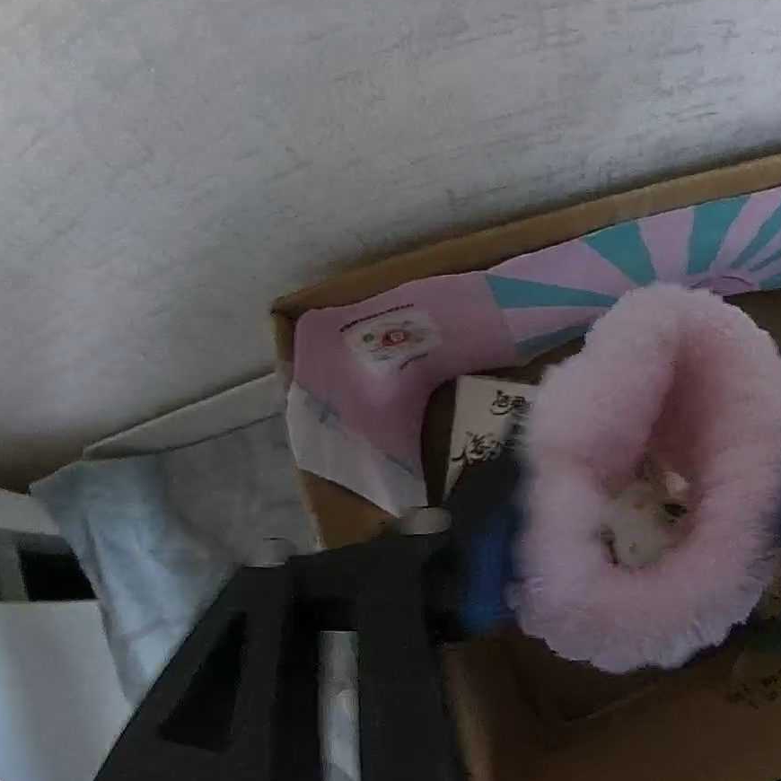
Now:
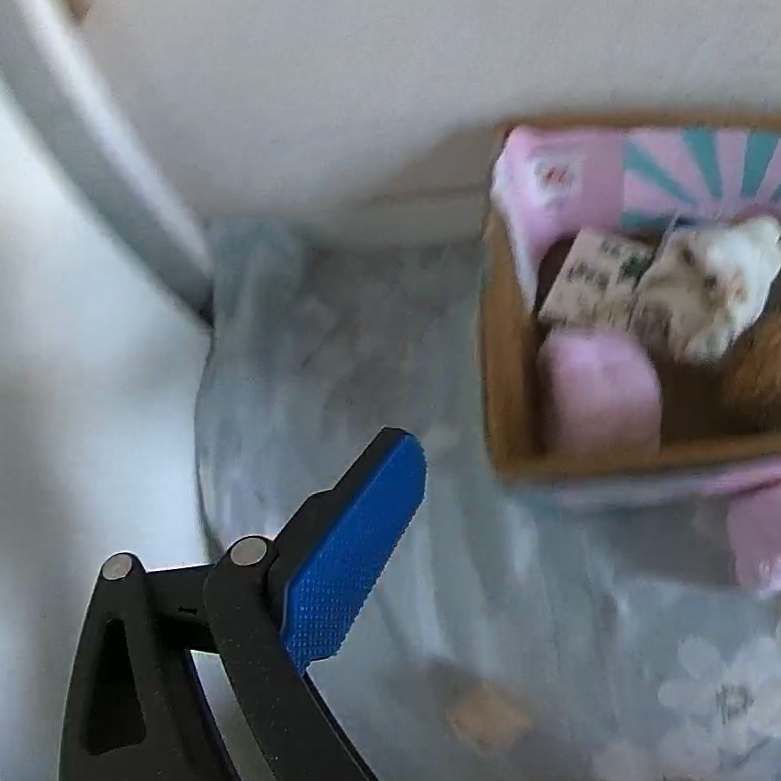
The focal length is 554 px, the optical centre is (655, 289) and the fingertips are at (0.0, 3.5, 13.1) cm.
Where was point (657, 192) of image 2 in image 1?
[560, 310]
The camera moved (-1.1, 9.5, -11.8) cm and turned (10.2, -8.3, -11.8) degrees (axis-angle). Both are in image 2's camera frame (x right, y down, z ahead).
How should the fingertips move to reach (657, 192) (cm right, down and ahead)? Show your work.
Match in image 1: (560, 310)
Lens distortion: small
Without the rotation = (560, 310) rotated by (-10.2, 8.3, 11.8) degrees = (627, 397)
Parallax in y = 397 - 192 = 205 px
Pixels from centre = 397 - 289 = 108 px
Depth = (focal length * move down - pixels from centre * move ahead) / parallax = (554 * 9.5 - 108 * (-11.8)) / 205 = (5263 - (-1274.4)) / 205 = 6537.4 / 205 = 31.9 cm
Right of the camera = (x - centre x) * depth / focal length = (657 - 655) * 31.9 / 554 = 0.1 cm
Down from the camera = (y - centre y) * depth / focal length = (192 - 289) * 31.9 / 554 = -5.6 cm
Offset = (right, down, depth) - fingertips = (0.1, -5.6, 31.9) - (0.0, 3.5, 13.1) = (0.1, -9.1, 18.8) cm
Would closing now pinch that exact spot? no
